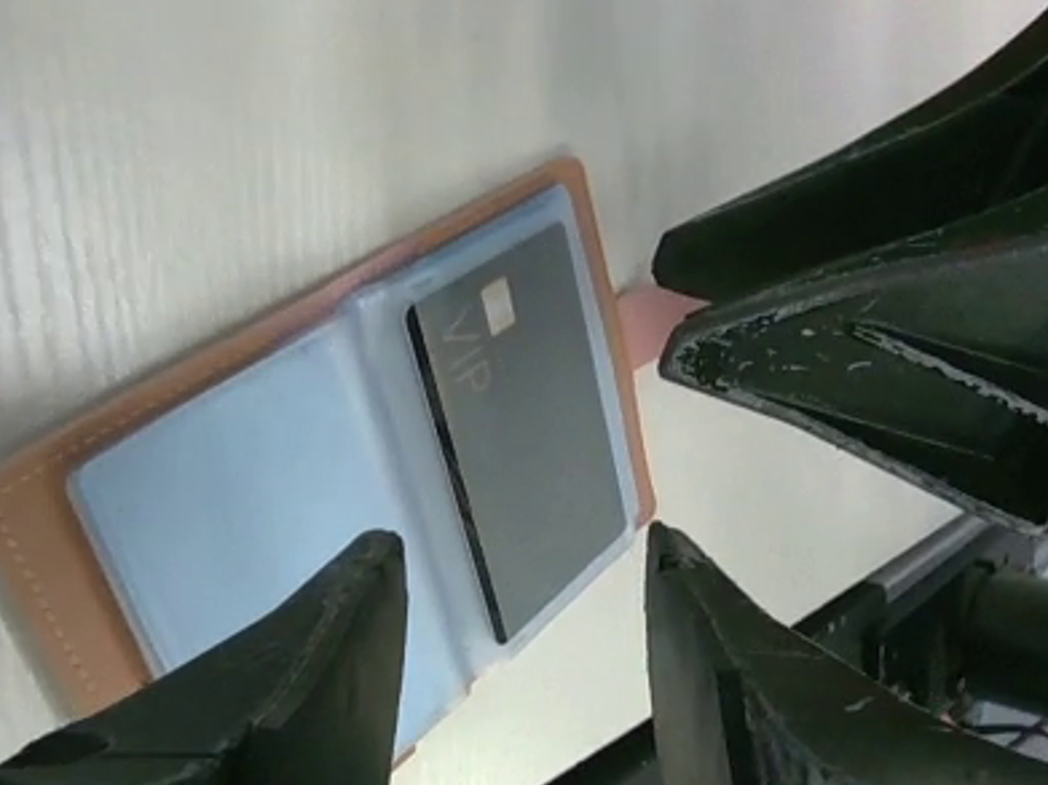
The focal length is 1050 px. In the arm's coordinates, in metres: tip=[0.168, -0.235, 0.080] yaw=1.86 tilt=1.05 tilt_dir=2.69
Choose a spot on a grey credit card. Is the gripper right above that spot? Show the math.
Grey credit card: pixel (497, 338)
Where the gripper would land: (260, 487)
Gap right in the image: about 0.061 m
Gap up in the image: about 0.023 m
Image right, in the arm's axes = (cos(yaw), sin(yaw)) = (cos(1.86), sin(1.86)) = (-0.285, 0.958)
Image up, in the arm's axes = (-sin(yaw), cos(yaw)) = (-0.958, -0.285)
Move = gap right * image right + gap up * image up = 0.061 * (-0.285, 0.958) + 0.023 * (-0.958, -0.285) = (-0.039, 0.052) m
Goal = tip + move = (0.168, -0.235) + (-0.039, 0.052) = (0.129, -0.183) m
Length of the move = sqrt((-0.039)^2 + 0.052^2) = 0.065 m
Lined up (within 0.02 m)? 0.065 >= 0.02, so no
